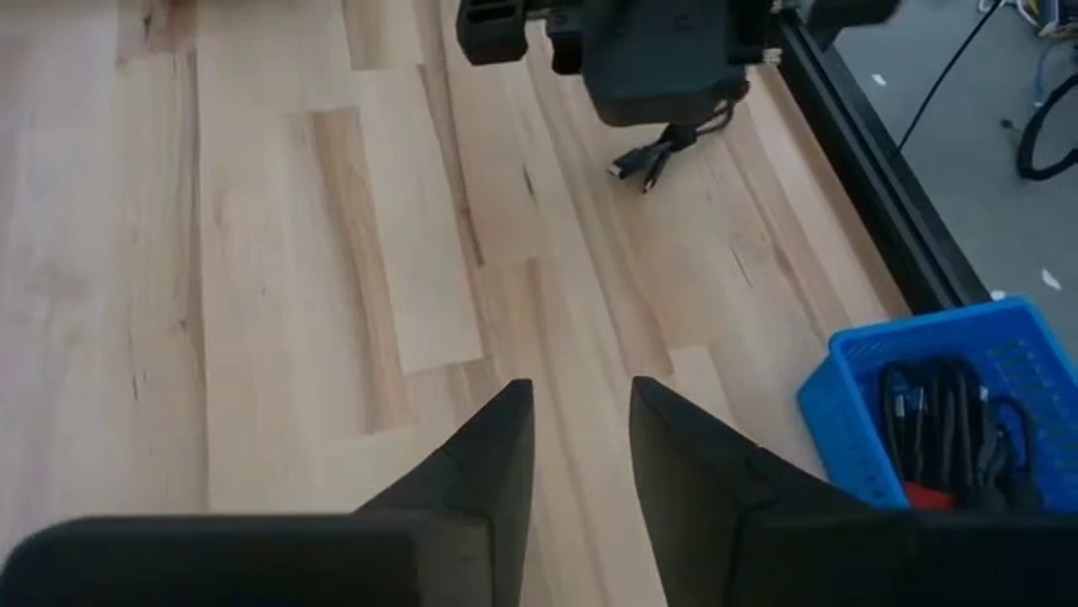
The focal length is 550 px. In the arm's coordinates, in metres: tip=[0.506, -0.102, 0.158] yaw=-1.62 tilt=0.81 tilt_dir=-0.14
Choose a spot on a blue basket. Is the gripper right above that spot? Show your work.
Blue basket: pixel (997, 334)
Where the gripper would land: (526, 496)
Gap right in the picture ≈ 0.231 m
Gap up in the picture ≈ 0.072 m
Picture right, in the arm's axes = (cos(yaw), sin(yaw)) = (cos(-1.62), sin(-1.62)) = (-0.049, -0.999)
Picture up, in the arm's axes = (-sin(yaw), cos(yaw)) = (0.999, -0.049)
Move = gap right · picture right + gap up · picture up = 0.231 · (-0.049, -0.999) + 0.072 · (0.999, -0.049) = (0.061, -0.234) m
New position = tip + move = (0.506, -0.102) + (0.061, -0.234) = (0.567, -0.336) m
Distance to move = √(0.061² + (-0.234)²) = 0.242 m
Lined up (within 0.02 m)? 0.242 ≥ 0.02, so no
